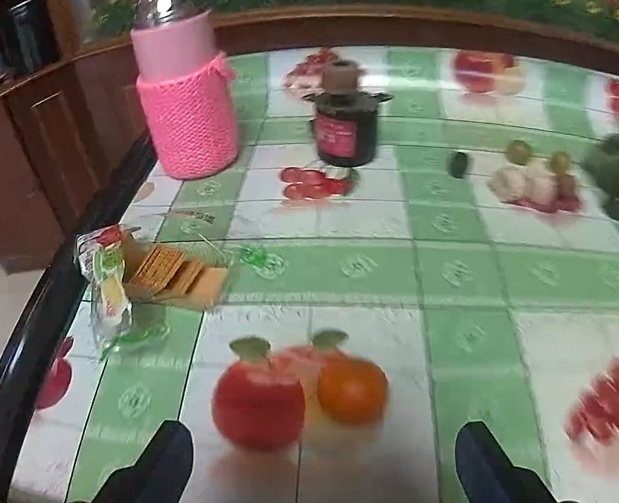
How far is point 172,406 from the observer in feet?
0.69

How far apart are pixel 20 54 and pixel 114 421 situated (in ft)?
4.20

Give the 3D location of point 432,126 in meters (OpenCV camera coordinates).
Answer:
(0.127, -0.135, 0.425)

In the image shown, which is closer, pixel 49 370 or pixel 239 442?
pixel 239 442

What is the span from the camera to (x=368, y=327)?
243 mm

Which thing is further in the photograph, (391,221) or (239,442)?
(391,221)

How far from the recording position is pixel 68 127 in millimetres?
1151

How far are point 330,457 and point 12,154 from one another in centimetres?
135.9

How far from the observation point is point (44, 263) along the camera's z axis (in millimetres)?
1391

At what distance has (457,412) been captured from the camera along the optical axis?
19.8 cm

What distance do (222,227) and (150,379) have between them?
13.2 cm

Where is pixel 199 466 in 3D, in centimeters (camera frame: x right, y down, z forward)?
(-5.6, 10.4, 18.6)

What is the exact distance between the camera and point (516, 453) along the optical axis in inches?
6.95

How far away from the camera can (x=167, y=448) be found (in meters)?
0.09

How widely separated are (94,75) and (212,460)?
4.114ft

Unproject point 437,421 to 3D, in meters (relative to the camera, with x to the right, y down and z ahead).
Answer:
(0.065, 0.084, 0.195)

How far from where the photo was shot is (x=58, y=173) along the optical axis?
1.20m

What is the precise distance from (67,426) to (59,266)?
5.74 inches

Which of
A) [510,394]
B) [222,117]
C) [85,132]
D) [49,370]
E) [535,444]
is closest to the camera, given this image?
[535,444]

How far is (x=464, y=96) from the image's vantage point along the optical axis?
44.4 centimetres

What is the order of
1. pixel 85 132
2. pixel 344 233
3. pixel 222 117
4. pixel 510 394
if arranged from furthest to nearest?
1. pixel 85 132
2. pixel 222 117
3. pixel 344 233
4. pixel 510 394

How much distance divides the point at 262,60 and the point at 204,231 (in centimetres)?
25.8
